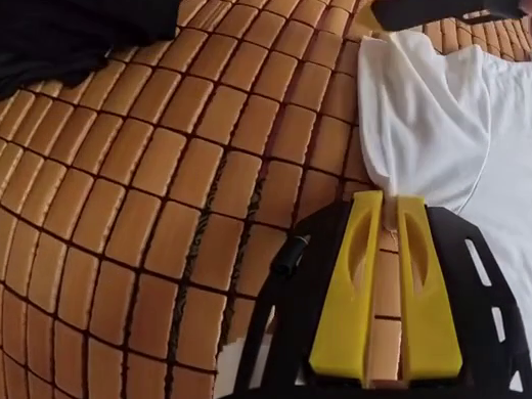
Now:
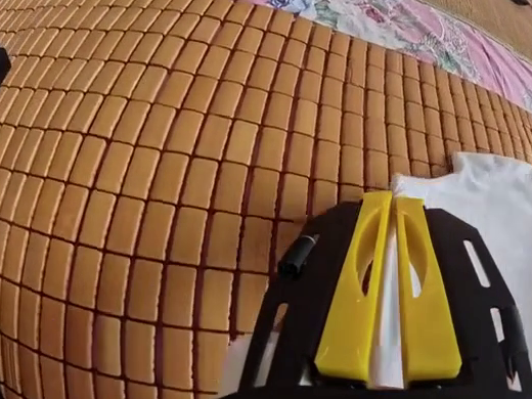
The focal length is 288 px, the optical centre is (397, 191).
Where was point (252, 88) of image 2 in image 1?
out of view
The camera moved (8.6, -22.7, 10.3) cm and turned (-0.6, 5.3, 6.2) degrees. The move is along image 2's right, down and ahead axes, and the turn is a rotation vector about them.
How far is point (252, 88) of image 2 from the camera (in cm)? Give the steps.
Same point in image 1: out of view, so can't triangulate
Depth by eye ≈ 22.1 cm
